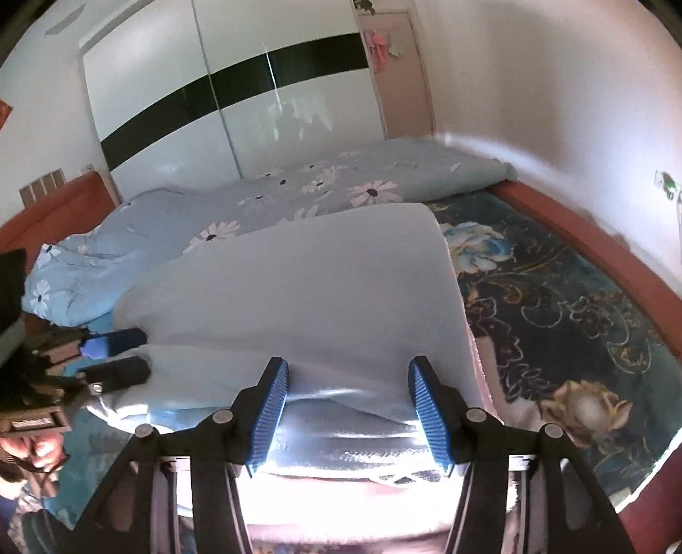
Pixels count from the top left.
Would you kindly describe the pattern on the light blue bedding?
White daisy-like flowers
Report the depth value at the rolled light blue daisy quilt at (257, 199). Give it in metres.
0.941 meters
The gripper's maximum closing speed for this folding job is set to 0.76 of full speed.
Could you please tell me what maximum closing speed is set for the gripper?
The gripper's maximum closing speed is set to 0.76 of full speed.
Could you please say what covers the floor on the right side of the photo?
A dark floral carpet
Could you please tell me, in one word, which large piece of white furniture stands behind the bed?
Wardrobe
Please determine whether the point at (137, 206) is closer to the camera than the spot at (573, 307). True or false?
False
